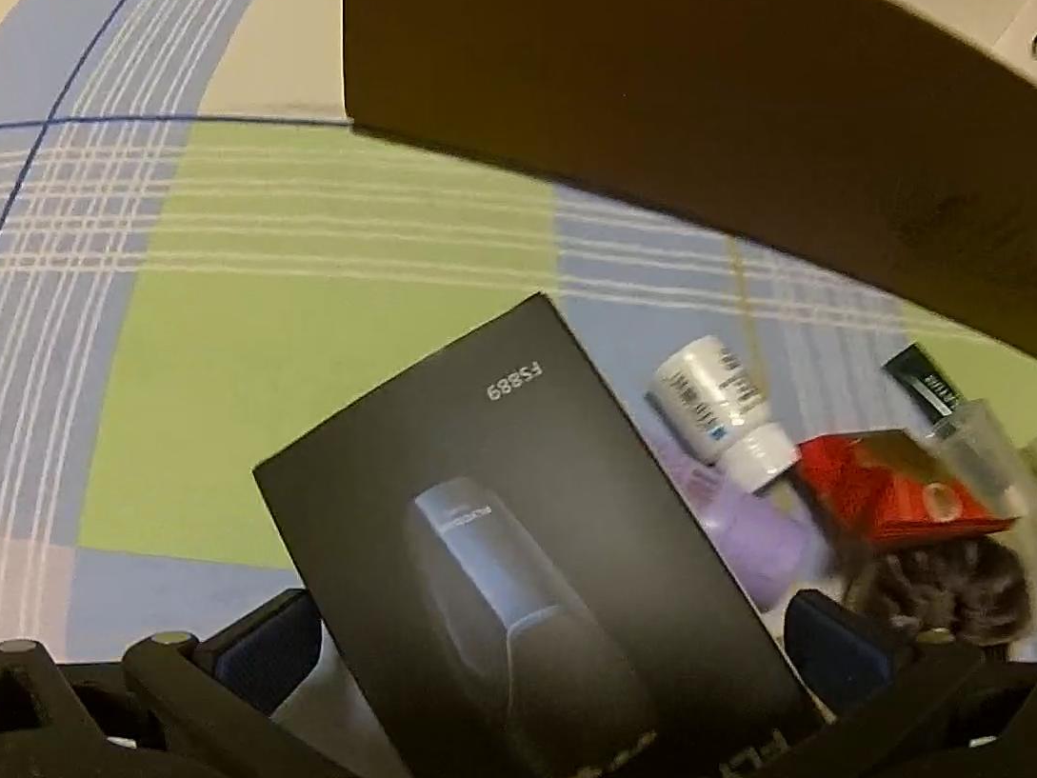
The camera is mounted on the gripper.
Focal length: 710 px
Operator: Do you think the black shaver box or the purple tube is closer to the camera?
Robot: black shaver box
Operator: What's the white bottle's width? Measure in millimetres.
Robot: 27
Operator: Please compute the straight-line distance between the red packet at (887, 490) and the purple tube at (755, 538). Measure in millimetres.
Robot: 40
